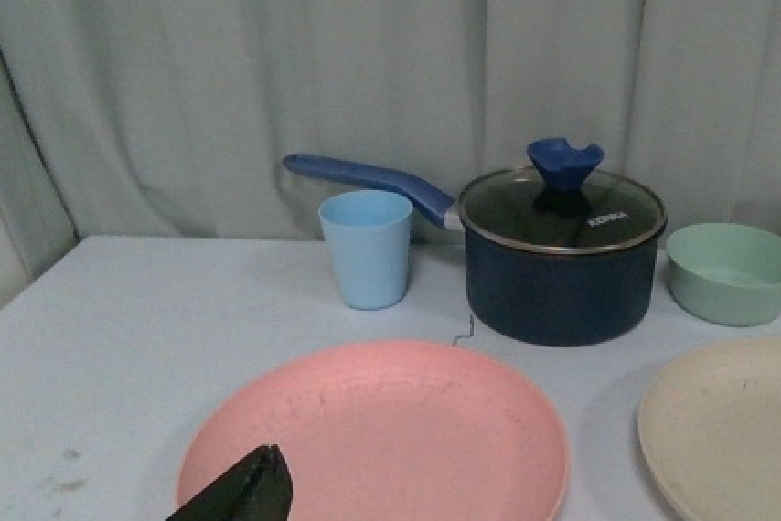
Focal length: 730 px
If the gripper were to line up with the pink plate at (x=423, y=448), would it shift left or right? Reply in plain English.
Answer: Left, that's it.
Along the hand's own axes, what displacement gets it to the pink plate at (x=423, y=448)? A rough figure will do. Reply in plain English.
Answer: It's 59 mm left, 249 mm down and 283 mm forward.
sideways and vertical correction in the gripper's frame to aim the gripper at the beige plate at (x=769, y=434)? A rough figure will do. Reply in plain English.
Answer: Go 170 mm right and 252 mm down.
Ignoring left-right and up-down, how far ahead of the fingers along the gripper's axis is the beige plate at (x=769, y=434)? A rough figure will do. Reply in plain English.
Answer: 299 mm more.
